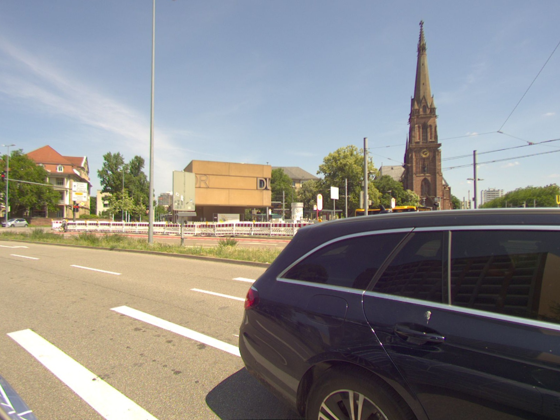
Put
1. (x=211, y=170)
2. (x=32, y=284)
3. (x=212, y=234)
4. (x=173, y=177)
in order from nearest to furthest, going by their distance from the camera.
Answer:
(x=32, y=284)
(x=173, y=177)
(x=212, y=234)
(x=211, y=170)

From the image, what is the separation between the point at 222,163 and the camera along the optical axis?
126 feet

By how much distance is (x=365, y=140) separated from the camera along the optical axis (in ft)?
83.0

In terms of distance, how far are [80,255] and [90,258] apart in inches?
61.5

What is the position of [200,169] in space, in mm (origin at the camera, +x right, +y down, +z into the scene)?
(-8782, -4284, 37541)

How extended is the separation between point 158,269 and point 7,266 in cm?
537

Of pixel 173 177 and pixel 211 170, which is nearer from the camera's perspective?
pixel 173 177

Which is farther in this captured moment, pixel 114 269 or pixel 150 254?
pixel 150 254

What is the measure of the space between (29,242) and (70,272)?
1482cm

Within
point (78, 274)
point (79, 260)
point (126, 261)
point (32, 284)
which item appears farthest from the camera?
point (79, 260)

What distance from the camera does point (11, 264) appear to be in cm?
1147

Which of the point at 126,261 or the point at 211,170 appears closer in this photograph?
the point at 126,261

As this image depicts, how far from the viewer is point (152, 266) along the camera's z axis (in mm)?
10303

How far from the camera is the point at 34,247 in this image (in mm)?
18744

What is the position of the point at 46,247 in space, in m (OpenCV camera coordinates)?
(-12.46, 1.93, 18.24)

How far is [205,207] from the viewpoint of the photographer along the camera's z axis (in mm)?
38723

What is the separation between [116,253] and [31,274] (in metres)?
5.23

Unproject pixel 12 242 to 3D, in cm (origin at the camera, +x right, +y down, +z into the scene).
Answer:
(-1730, 201, 2204)

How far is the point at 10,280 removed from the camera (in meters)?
8.33

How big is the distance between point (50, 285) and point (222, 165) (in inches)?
1242

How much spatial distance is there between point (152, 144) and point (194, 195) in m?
3.30

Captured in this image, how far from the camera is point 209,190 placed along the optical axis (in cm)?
3785

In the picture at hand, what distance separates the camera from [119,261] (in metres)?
11.6
